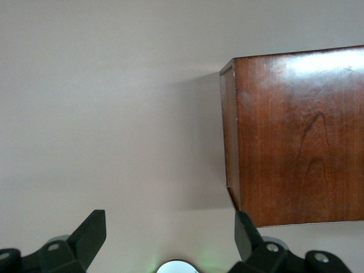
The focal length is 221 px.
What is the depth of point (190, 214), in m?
0.69
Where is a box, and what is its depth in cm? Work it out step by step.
Location: (295, 136)
Edges: (291, 52), (302, 223)
Size in the image = sqrt((302 - 291)^2 + (223 - 52)^2) = 171 px
Physical size: about 34.0 cm
Distance = focal length * physical size / size in the image = 221 * 34.0 / 171 = 43.9 cm
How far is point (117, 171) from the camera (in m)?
0.68
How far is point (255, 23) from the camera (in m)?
0.58
